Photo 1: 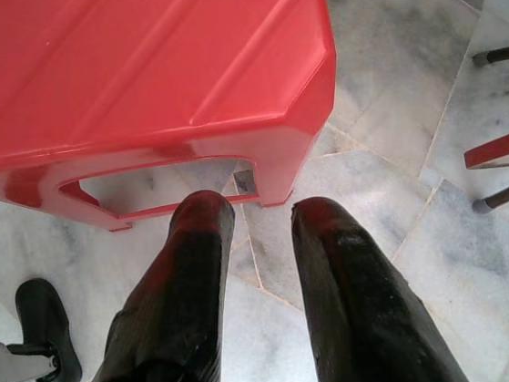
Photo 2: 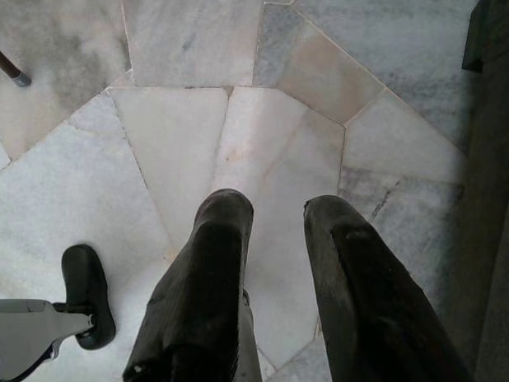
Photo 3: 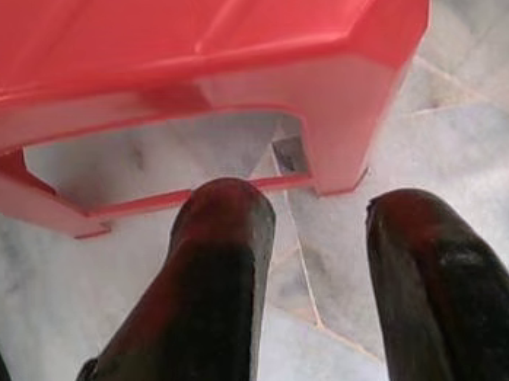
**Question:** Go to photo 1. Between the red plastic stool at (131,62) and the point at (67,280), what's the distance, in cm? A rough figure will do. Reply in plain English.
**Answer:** Straight-line distance, the red plastic stool at (131,62) to the point at (67,280): 52 cm.

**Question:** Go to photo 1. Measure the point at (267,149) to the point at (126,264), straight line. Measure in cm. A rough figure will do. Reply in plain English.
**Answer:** Between the point at (267,149) and the point at (126,264), the distance is 46 cm.

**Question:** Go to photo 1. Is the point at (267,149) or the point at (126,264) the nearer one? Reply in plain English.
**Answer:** Between the point at (267,149) and the point at (126,264), the lens is nearest to the point at (267,149).

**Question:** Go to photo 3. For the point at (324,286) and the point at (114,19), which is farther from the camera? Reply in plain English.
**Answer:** As for the point at (324,286) and the point at (114,19), the farther away is the point at (324,286).

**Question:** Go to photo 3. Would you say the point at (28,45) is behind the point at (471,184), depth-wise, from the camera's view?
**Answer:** no

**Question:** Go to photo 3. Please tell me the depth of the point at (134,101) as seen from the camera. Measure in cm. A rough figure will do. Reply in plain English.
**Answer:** The point at (134,101) is at a depth of 22 cm.

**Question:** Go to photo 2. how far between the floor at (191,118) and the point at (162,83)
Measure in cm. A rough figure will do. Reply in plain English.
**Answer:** The Euclidean distance from the floor at (191,118) to the point at (162,83) measures 9 cm.

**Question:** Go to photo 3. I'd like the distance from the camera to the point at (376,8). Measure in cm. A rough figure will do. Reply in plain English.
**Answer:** The photo places the point at (376,8) at a depth of 21 cm.

